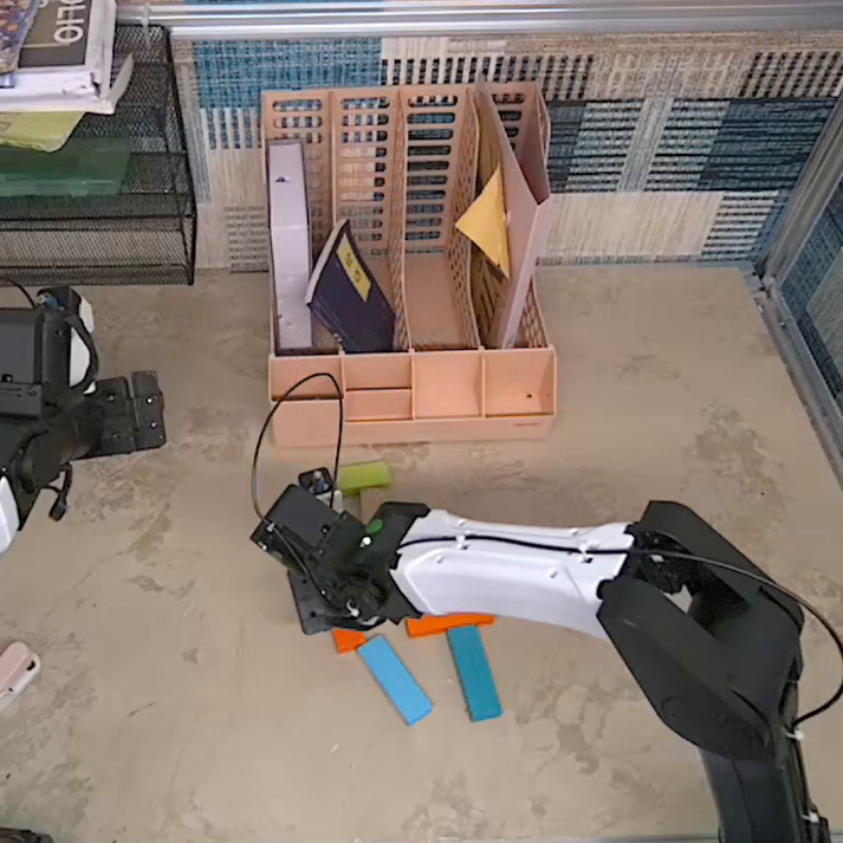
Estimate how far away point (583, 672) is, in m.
0.880
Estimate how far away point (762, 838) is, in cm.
61.7
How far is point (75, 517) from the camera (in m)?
1.007
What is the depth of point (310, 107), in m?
1.074
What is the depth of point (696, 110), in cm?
108.9
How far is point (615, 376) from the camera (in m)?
1.135
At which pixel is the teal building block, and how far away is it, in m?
(479, 692), 0.876 m
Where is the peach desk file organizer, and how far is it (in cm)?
(386, 251), 123.8 cm
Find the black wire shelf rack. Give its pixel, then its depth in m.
(143, 237), 1.219 m
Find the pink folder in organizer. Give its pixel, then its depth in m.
(518, 118), 1.089 m
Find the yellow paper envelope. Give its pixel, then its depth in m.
(482, 221), 0.925 m
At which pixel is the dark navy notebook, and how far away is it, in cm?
(345, 291), 106.6 cm
